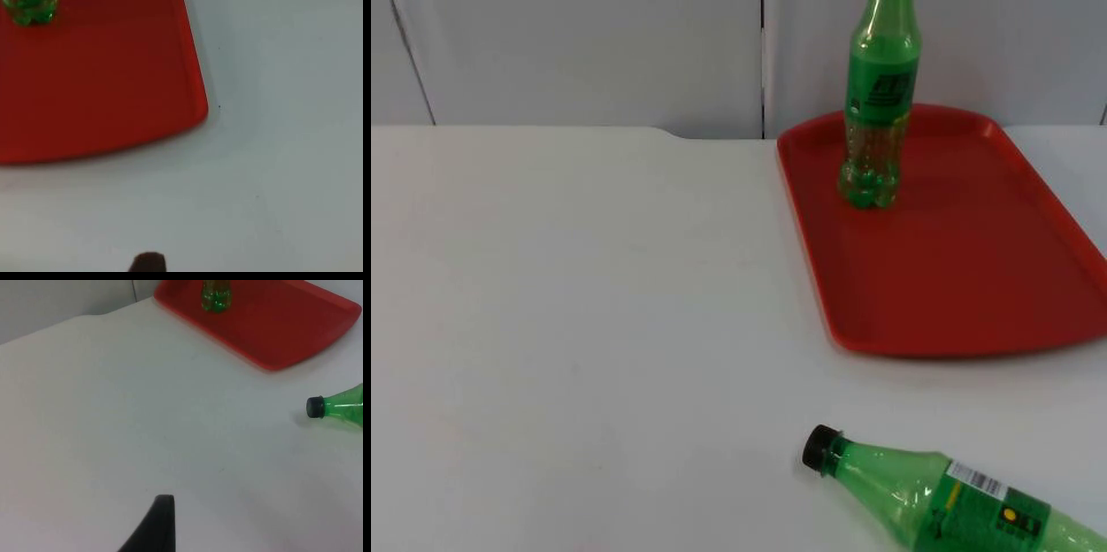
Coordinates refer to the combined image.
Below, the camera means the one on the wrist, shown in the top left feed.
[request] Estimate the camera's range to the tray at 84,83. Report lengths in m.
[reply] approximately 0.563 m
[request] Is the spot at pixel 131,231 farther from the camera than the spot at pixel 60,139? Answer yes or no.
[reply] no
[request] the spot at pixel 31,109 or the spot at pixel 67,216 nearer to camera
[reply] the spot at pixel 67,216
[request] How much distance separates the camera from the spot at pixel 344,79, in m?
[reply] approximately 0.539 m
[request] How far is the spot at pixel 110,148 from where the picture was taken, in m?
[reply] approximately 0.474 m
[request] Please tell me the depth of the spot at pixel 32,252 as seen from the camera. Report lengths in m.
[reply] approximately 0.440 m
